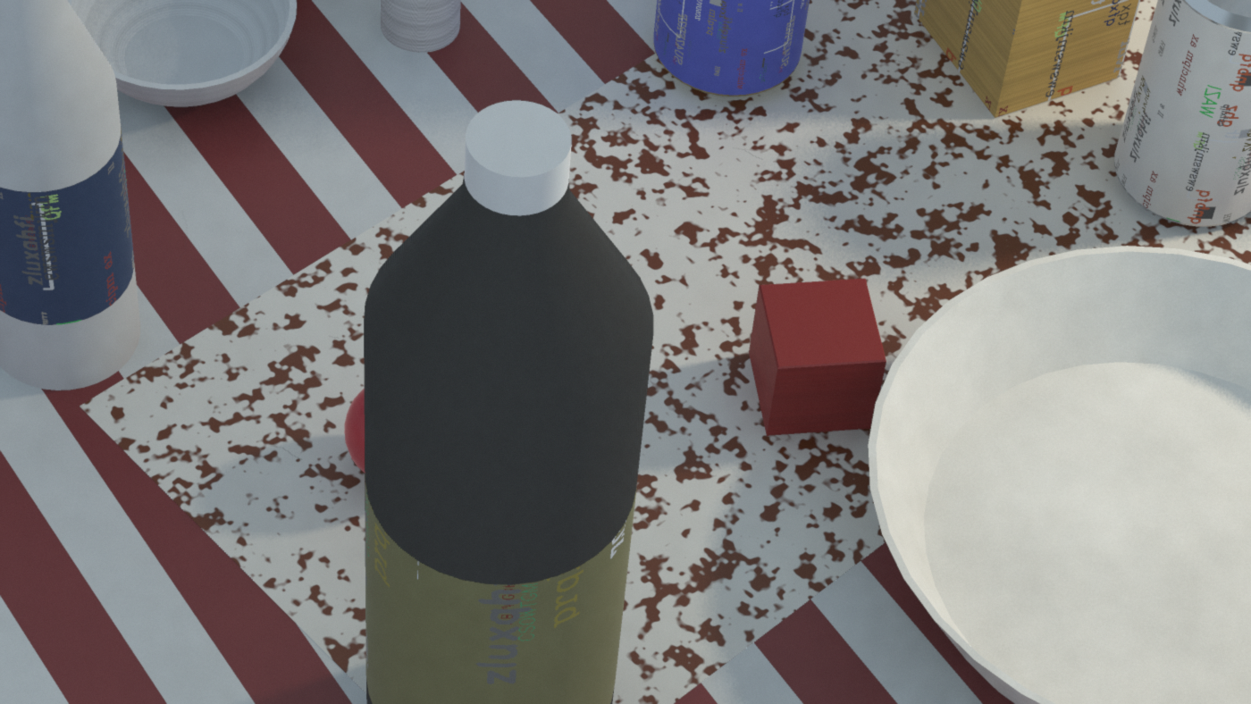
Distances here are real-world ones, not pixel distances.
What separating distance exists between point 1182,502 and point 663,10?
313 millimetres

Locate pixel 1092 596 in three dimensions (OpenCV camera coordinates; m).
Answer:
(0.178, 0.093, 1.109)

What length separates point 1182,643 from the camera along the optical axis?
1.10 metres

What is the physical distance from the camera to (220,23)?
1.28 meters

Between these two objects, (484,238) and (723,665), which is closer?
(484,238)

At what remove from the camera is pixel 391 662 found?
97.3cm

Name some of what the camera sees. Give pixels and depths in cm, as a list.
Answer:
- bowl (188, 45): 126.8 cm
- bottle (502, 435): 85.3 cm

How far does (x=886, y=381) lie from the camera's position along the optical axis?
1118mm

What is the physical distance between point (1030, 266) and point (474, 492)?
36.1 cm

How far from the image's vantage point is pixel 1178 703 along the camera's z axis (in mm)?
1080

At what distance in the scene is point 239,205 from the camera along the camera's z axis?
1215 mm

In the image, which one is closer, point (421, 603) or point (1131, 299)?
point (421, 603)

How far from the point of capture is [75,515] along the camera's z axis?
3.635ft

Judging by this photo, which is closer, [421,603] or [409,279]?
[409,279]

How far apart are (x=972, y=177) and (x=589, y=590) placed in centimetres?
38.9

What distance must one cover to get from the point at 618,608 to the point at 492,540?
0.305 feet

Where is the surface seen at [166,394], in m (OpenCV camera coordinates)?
(-0.182, 0.017, 1.148)

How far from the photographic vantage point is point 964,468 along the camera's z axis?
1.15 metres
